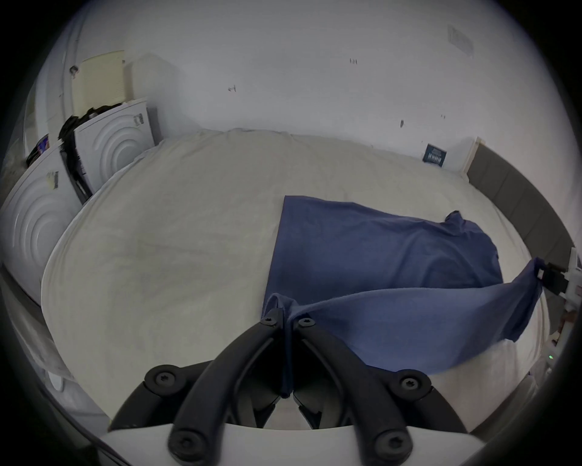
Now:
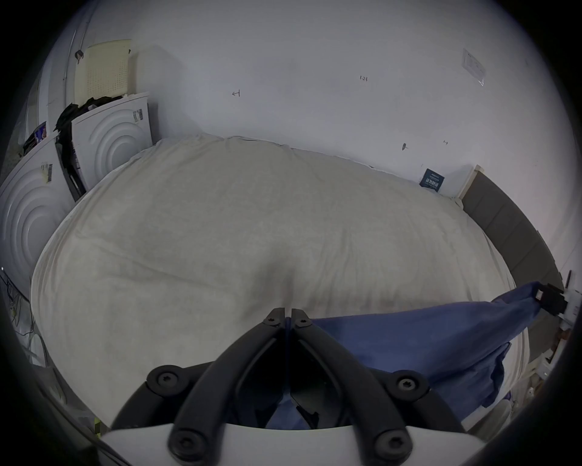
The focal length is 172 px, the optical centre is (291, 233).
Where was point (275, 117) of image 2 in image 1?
[272, 106]
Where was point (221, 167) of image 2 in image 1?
[223, 154]
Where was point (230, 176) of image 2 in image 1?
[232, 160]
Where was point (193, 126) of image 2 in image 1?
[193, 125]
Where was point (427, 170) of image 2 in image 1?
[429, 146]
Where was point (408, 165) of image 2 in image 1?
[408, 142]
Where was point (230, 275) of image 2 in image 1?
[233, 242]
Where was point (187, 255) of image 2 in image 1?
[192, 229]
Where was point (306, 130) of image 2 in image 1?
[303, 116]
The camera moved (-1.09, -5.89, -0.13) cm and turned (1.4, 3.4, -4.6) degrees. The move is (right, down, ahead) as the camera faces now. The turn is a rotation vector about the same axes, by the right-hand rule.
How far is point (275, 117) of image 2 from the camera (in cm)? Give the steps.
Same point in image 1: (272, 106)
Lens distortion: too large to triangulate
Depth by eye ≈ 79.8 cm
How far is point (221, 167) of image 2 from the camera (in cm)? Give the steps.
Same point in image 1: (223, 154)
Lens distortion: too large to triangulate
Depth by eye ≈ 54.3 cm
